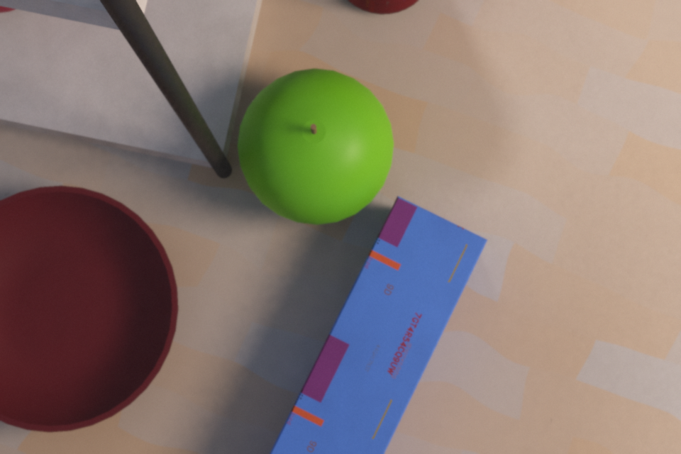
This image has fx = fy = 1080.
**Question:** camera to the bowl at (x=79, y=308) distance pls
(in cm)
**Answer:** 53.7 centimetres.

**Question:** Give me the range from the camera to pixel (x=75, y=384). (in cm)
**Answer:** 53.0 centimetres.

**Question:** More than 83 centimetres between the camera and pixel (x=374, y=85)?
**Answer:** Nope.

**Question:** At what distance from the camera does pixel (x=31, y=411) appear in cm?
**Answer:** 51.8 centimetres.

**Question:** Tell me the distance between the camera and pixel (x=479, y=433). (in cm)
**Answer:** 53.3 centimetres.

**Question:** Distance of pixel (x=336, y=425) from the lens in cm?
**Answer:** 49.5 centimetres.

**Question:** Pixel (x=621, y=106) — depth in cm?
**Answer:** 55.4 centimetres.

